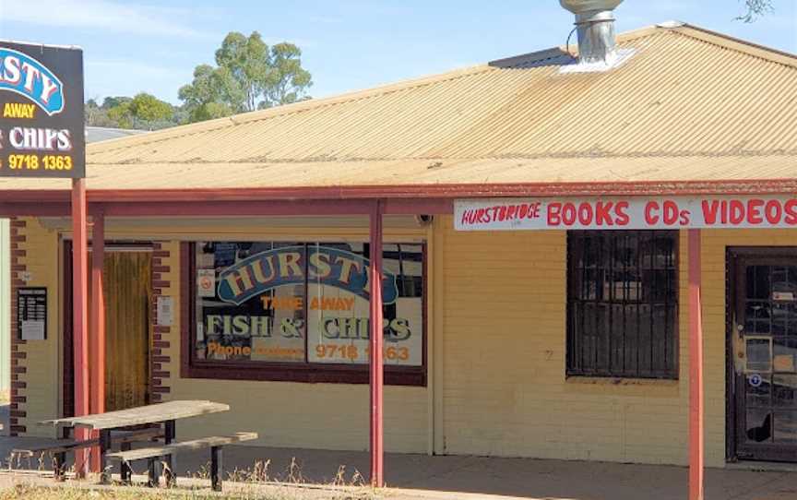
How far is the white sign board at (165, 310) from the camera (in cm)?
1550.8
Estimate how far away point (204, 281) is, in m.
15.492
